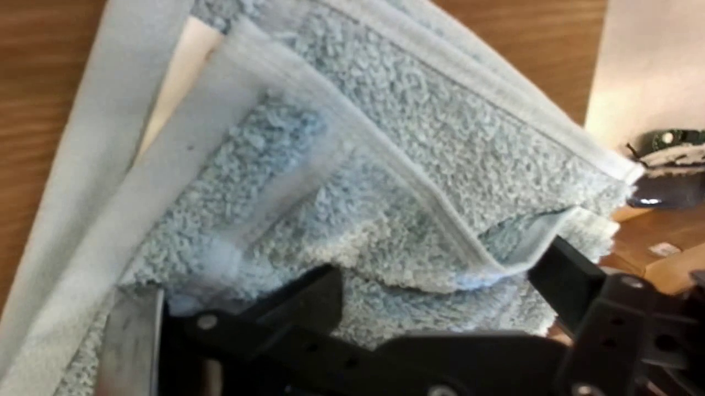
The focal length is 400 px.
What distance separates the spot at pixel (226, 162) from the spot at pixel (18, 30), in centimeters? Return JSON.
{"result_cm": 5}
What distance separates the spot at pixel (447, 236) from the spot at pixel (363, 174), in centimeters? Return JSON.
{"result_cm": 3}
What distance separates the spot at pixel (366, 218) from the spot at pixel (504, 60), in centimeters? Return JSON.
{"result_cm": 6}
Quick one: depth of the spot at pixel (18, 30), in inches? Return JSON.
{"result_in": 3}
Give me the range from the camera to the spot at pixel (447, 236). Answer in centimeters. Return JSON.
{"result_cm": 13}
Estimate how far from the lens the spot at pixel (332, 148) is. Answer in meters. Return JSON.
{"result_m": 0.11}
